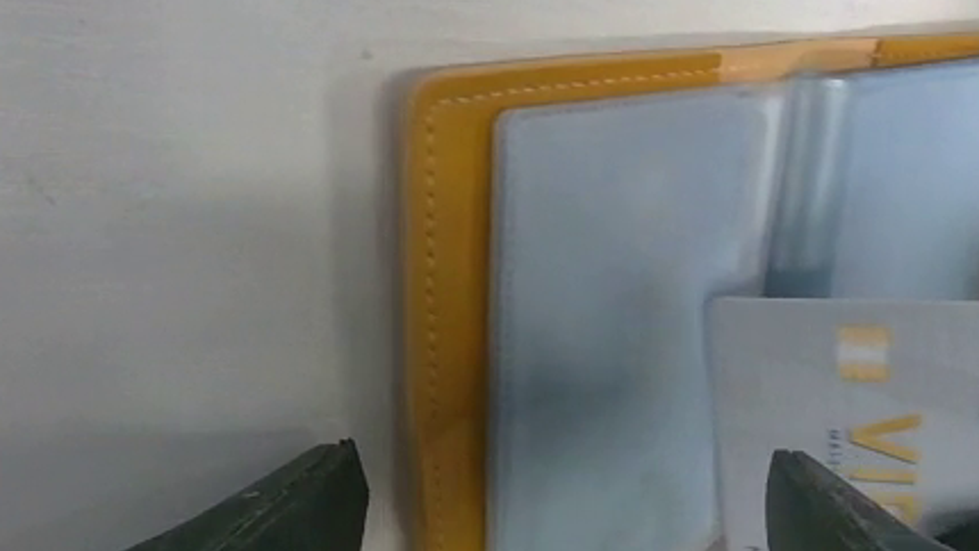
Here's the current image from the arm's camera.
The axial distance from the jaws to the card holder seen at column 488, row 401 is 1.3cm.
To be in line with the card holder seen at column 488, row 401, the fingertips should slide 1.3cm left.
